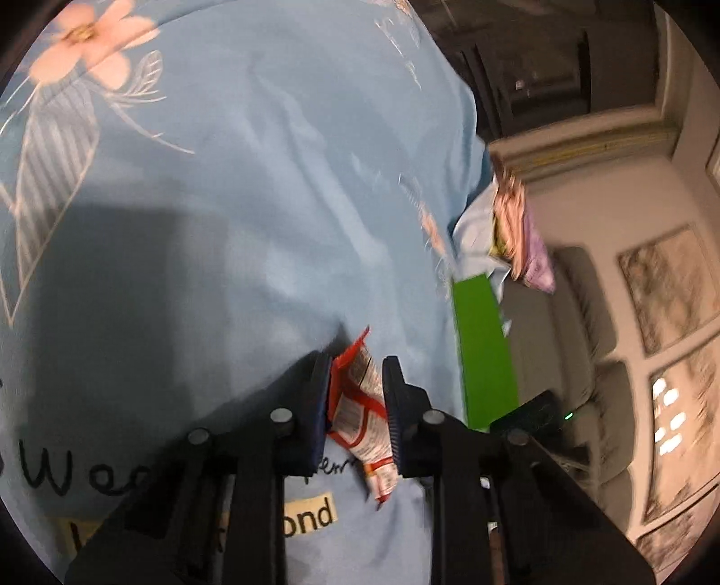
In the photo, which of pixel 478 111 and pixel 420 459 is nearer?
pixel 420 459

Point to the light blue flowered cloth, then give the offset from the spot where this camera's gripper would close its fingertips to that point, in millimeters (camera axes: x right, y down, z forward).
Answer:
(225, 203), offset (-55, -72, -31)

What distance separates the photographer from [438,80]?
0.436 metres

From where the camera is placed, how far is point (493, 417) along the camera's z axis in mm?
292

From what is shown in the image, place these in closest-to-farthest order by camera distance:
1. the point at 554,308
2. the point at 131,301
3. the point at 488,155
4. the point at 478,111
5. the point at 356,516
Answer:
the point at 131,301 < the point at 356,516 < the point at 488,155 < the point at 554,308 < the point at 478,111

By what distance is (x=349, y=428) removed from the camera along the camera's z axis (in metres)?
0.109

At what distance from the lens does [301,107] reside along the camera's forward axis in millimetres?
182

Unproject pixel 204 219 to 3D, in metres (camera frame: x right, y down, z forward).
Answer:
(-0.058, -0.028, 0.088)

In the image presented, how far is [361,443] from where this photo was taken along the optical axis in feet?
0.361

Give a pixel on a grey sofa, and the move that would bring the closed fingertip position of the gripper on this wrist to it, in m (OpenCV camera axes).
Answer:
(585, 338), offset (0.984, 0.157, 0.767)

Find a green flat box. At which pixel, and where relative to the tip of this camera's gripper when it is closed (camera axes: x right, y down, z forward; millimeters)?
[482,351], offset (175, 48, 233)

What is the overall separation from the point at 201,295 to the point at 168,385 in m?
0.032

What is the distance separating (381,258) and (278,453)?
184 millimetres

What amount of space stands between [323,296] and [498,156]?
33.19 inches

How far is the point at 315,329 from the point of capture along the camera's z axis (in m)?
0.129

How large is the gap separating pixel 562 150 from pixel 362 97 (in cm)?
138.7

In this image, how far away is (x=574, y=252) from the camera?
3.371 feet

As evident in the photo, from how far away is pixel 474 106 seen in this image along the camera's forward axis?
20.13 inches

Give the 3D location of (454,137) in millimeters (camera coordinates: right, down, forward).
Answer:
(226, -374, 558)

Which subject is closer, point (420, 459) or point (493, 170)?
point (420, 459)
